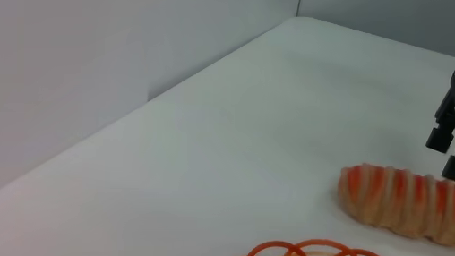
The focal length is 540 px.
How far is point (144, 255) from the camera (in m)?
0.394
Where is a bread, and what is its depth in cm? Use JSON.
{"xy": [425, 206], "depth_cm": 42.9}
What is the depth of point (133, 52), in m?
0.528
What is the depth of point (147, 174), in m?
0.475
